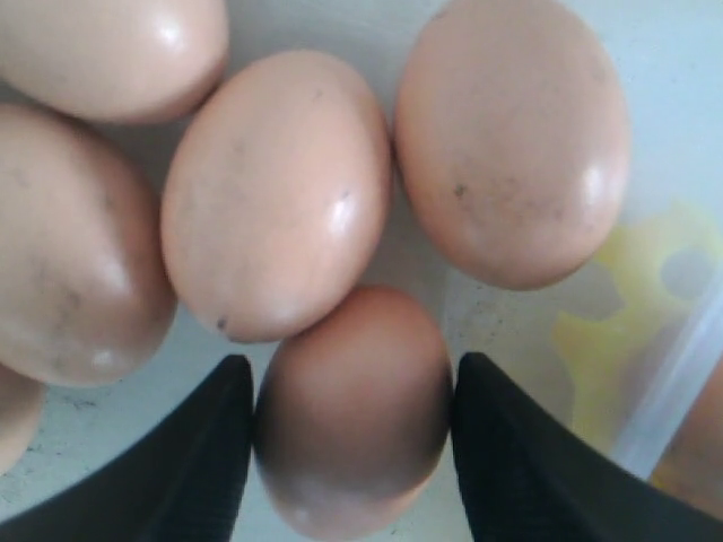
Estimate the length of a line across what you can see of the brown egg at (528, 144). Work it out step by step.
Real size ≈ 4.0 cm
Edge pixels: (397, 144), (628, 144)
Apparent size = 628 - 397 = 231 px
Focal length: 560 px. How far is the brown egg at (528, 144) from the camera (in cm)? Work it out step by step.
Depth = focal length × real size / apparent size = 560 × 4.0 / 231 = 9.7 cm
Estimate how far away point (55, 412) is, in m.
0.154
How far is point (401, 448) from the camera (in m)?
0.106
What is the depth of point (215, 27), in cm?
9.9
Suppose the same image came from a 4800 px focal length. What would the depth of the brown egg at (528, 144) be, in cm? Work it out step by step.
Depth = focal length × real size / apparent size = 4800 × 4.0 / 231 = 83.1 cm
